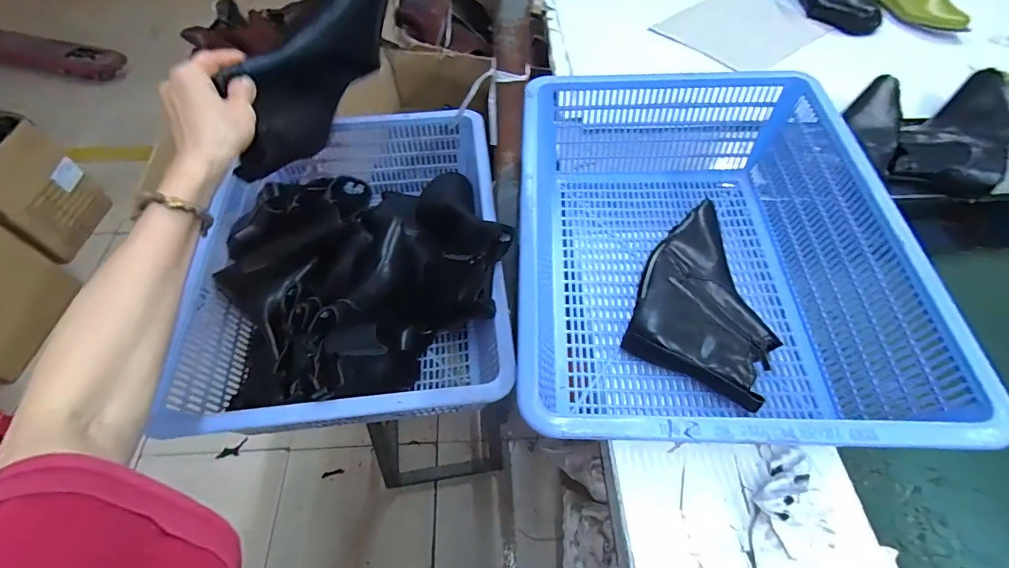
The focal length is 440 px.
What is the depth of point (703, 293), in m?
0.502
